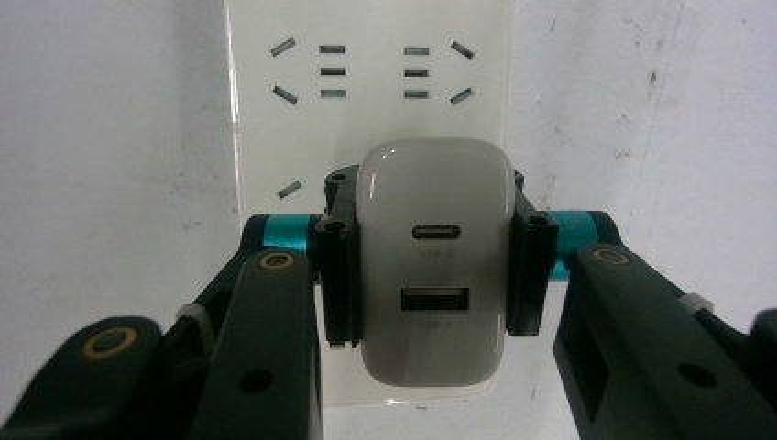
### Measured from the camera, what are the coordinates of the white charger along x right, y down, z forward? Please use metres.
(0.010, -0.008, 0.086)

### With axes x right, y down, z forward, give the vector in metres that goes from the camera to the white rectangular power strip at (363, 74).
(-0.007, -0.044, 0.120)

